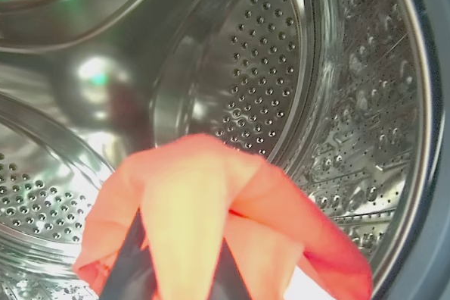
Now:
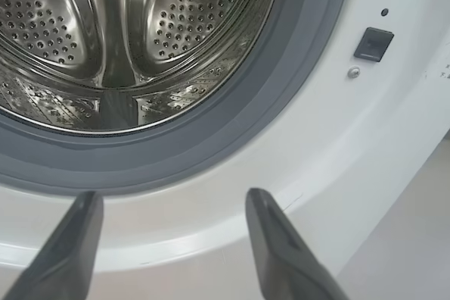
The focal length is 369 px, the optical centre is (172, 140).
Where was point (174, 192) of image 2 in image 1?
out of view
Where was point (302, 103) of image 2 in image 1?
out of view
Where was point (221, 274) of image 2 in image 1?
out of view
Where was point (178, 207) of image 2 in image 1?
out of view
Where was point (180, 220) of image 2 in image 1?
out of view
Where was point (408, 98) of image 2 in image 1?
out of view
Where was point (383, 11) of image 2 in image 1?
out of view
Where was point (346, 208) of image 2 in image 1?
out of view
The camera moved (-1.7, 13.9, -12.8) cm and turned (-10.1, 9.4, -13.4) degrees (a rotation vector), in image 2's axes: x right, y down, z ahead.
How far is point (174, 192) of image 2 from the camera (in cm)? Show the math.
Match in image 1: out of view, so can't triangulate
Estimated depth ≈ 31.7 cm
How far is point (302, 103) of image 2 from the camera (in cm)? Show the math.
Match in image 1: out of view, so can't triangulate
Estimated depth ≈ 27.7 cm
